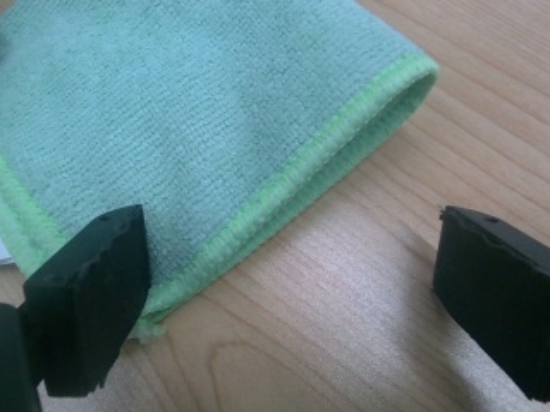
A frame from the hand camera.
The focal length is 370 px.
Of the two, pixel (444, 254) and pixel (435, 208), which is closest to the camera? pixel (444, 254)
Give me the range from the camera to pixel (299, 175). ~97 mm
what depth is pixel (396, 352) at ~97 mm
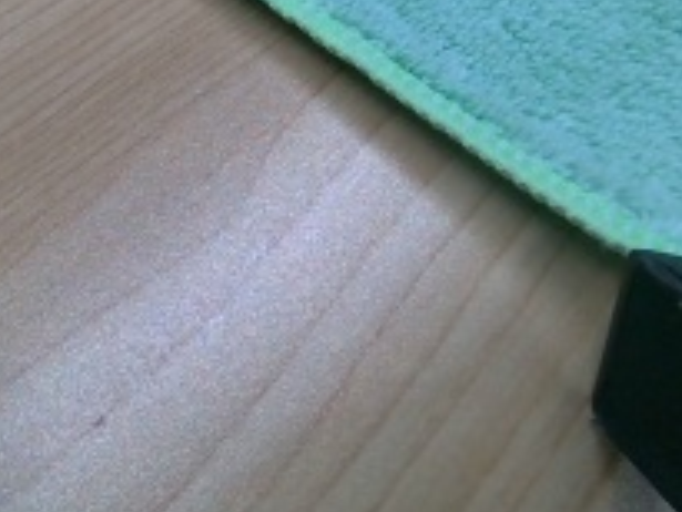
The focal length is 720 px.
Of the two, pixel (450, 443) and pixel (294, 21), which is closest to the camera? pixel (450, 443)
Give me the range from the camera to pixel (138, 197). ~104 mm
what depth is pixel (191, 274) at ~100 mm
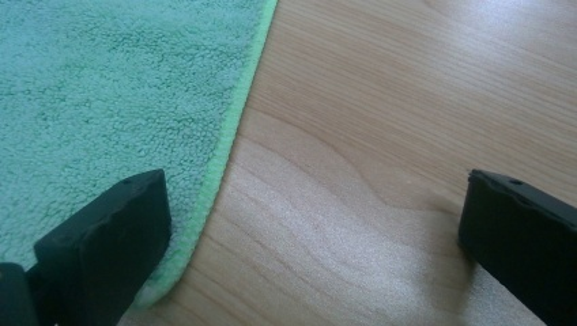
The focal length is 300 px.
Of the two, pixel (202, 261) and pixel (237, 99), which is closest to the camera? pixel (202, 261)
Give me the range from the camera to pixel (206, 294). ~88 mm
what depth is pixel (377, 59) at ~130 mm
